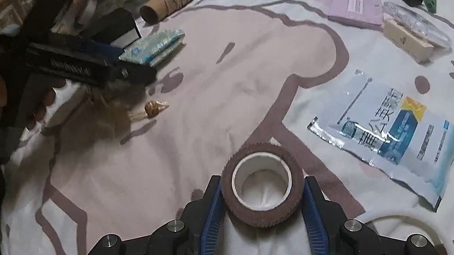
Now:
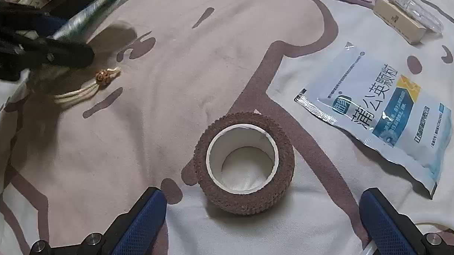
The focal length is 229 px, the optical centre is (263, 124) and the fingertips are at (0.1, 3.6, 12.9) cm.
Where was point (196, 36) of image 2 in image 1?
[219, 71]
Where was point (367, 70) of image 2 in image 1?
[374, 95]
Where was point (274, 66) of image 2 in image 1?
[290, 98]
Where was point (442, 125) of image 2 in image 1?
[446, 141]
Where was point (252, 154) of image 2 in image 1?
[269, 177]
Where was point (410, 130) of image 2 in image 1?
[413, 148]
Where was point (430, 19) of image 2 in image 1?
[437, 36]
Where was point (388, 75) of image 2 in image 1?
[394, 98]
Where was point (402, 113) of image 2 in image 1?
[405, 133]
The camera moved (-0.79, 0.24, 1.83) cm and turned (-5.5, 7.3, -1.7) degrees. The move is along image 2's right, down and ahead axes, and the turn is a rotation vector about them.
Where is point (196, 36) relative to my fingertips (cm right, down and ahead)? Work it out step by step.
Match in image 1: (219, 71)
Lens distortion: too large to triangulate
Depth by eye ≈ 16.1 cm
Right of the camera ≈ -5.2 cm
Down from the camera ≈ -6.7 cm
From the fingertips = (right, down, depth) − fingertips = (-5.2, -6.7, 16.1) − (0.1, 3.6, 12.9) = (-5.3, -10.3, 3.2) cm
Between the fingers? no
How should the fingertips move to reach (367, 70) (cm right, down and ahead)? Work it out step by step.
Match in image 1: (374, 95)
Lens distortion: significant, but it mostly cancels in the depth
Without the rotation = (374, 95) rotated by (5.5, -7.3, 1.7) degrees = (342, 77)
Shift in x = 342 − 367 = -25 px
Pixels from centre = 342 − 263 = 79 px
Depth = (focal length × move right − pixels from centre × move ahead) / shift = (229 × (-0.79) − 79 × 1.83) / (-25) = (-180.91 − 144.57) / (-25) = -325.48 / (-25) = 13.0 cm
Right of the camera ≈ 6.5 cm
Down from the camera ≈ -3.4 cm
From the fingertips = (right, down, depth) − fingertips = (6.5, -3.4, 13.0) − (0.1, 3.6, 12.9) = (6.4, -7.0, 0.1) cm
Between the fingers? no
